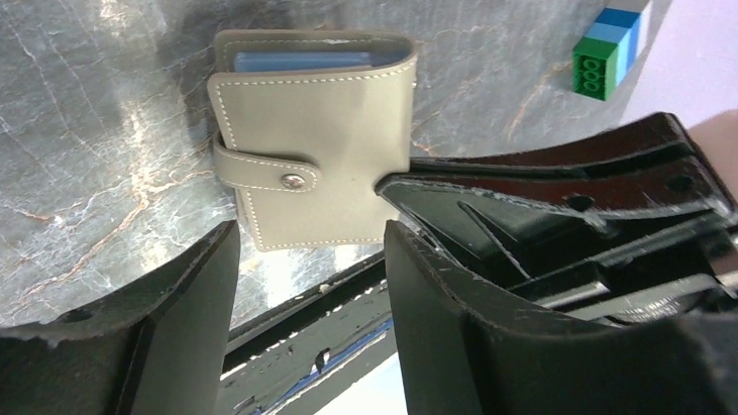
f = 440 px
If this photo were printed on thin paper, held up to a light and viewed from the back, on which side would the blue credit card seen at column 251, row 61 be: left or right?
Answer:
Right.
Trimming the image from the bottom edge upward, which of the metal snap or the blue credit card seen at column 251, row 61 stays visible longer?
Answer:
The blue credit card.
